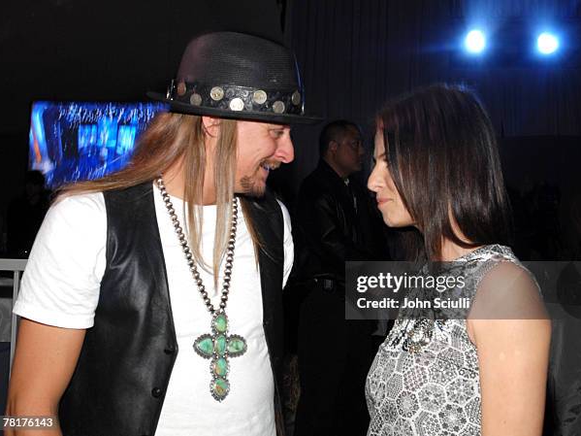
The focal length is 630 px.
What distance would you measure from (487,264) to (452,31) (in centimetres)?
746

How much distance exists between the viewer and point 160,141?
5.49 ft

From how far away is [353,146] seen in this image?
14.2ft

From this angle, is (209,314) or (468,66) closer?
(209,314)

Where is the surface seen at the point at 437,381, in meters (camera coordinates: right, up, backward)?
(0.34, -0.38, -1.47)

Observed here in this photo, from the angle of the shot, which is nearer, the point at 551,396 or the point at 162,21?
the point at 551,396

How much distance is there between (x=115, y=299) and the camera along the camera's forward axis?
148cm

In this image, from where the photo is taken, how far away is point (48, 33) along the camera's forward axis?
284 inches

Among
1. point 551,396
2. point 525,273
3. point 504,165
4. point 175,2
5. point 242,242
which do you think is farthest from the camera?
point 504,165

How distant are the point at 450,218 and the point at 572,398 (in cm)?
186

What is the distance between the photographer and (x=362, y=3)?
8.42 meters

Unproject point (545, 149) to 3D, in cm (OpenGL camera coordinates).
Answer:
(354, 95, -873)

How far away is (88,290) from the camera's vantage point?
4.67ft

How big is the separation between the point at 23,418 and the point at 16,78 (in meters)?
7.08

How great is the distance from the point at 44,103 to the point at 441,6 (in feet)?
17.2

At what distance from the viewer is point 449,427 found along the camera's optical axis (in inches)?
57.3

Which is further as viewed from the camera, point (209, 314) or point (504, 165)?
point (504, 165)

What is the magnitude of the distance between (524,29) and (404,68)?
5.42ft

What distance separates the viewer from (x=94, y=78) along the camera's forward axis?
767 cm

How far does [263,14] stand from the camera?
7227 millimetres

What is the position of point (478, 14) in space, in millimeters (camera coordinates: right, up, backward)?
(2485, 2689, -8322)

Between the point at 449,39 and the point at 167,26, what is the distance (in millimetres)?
3660

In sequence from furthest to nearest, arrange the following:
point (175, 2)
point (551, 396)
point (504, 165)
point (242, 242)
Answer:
1. point (504, 165)
2. point (175, 2)
3. point (551, 396)
4. point (242, 242)
